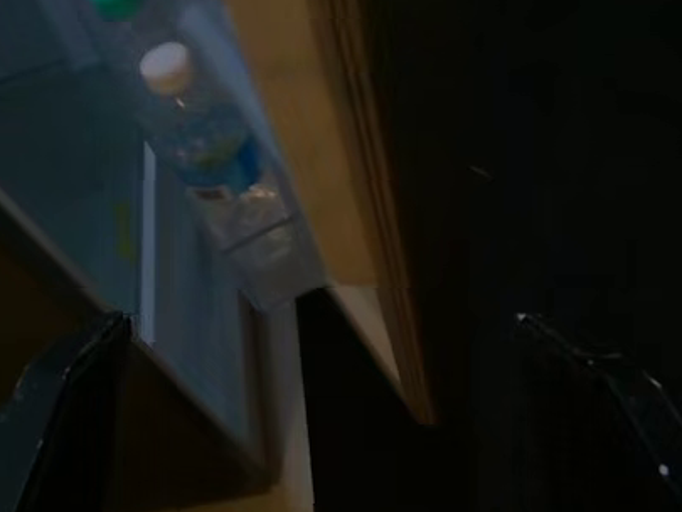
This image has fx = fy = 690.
<question>What's the z-distance of the spot at pixel column 224, row 376 from the camera? Answer in centimetres. Digits only.</question>
<answer>63.5</answer>
<question>How far back from the spot at pixel column 610, row 423 is the spot at pixel column 292, row 83 along the optical axis? Answer in centimetres. Digits only.</question>
<answer>23.4</answer>
<question>What is the depth value of the spot at pixel column 140, row 73? Answer in centimetres. Digits only.</question>
<answer>37.5</answer>
<question>please estimate depth for the spot at pixel column 228, row 122
Answer in centimetres. Digits only.</question>
<answer>39.6</answer>
<question>Of the spot at pixel column 172, row 255 and the spot at pixel column 620, row 426, which sits deeper in the scene?</question>
<answer>spot at pixel column 172, row 255</answer>
<question>Not the pixel distance, the real one: how far is the spot at pixel column 620, row 426 from the spot at pixel column 228, row 122? Answer in centimetres. Digits only.</question>
<answer>34.5</answer>
<question>distance from the spot at pixel column 140, row 73 to the spot at pixel column 224, row 376? Answer in centimetres. Digits only.</question>
<answer>33.7</answer>
